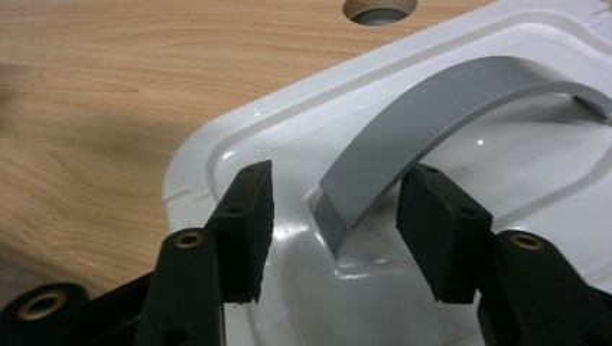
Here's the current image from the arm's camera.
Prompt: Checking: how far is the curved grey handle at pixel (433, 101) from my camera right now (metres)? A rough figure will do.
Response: The depth is 0.10 metres.

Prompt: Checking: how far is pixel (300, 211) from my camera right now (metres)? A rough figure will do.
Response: The depth is 0.14 metres.

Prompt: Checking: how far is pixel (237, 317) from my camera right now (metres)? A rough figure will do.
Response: The depth is 0.12 metres.

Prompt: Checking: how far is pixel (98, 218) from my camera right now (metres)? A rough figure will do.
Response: The depth is 0.15 metres.

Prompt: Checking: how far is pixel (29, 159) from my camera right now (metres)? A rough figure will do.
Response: The depth is 0.19 metres.

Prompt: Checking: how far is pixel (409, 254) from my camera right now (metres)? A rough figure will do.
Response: The depth is 0.12 metres.

